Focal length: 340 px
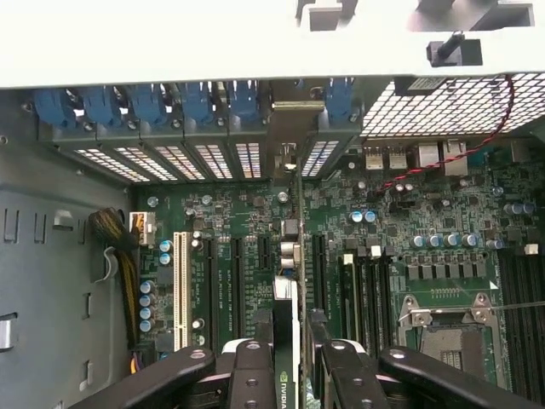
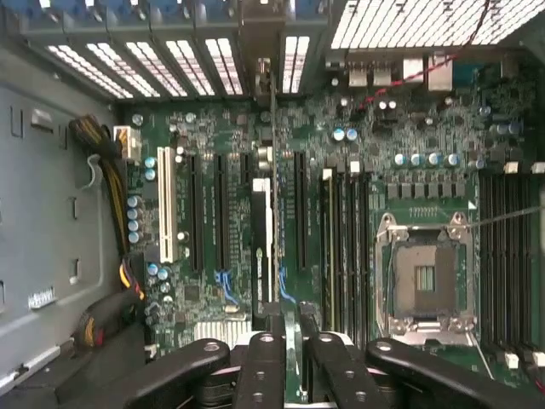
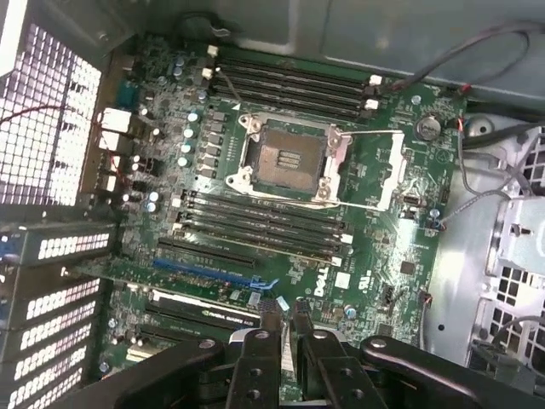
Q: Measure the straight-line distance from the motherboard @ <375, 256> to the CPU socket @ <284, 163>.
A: 0.115 metres
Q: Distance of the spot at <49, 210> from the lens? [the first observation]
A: 0.161 metres
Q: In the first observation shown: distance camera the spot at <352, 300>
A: 0.247 metres
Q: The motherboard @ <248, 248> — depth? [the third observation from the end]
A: 0.254 metres
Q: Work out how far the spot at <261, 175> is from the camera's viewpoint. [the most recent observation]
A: 0.299 metres
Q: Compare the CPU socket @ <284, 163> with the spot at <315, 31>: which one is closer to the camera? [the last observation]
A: The spot at <315, 31>
